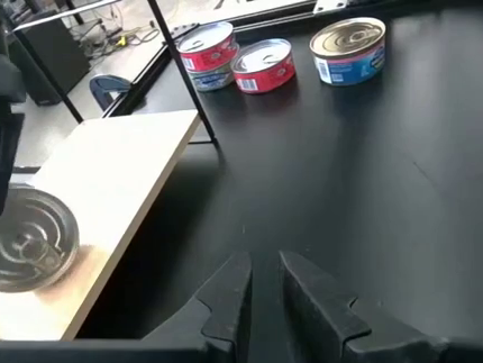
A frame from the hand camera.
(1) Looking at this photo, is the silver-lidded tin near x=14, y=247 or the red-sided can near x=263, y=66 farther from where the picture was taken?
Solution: the red-sided can
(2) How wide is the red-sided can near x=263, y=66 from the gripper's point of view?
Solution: ~7.8 centimeters
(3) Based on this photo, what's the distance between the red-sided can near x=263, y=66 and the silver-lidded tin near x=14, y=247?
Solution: ~36.0 centimeters
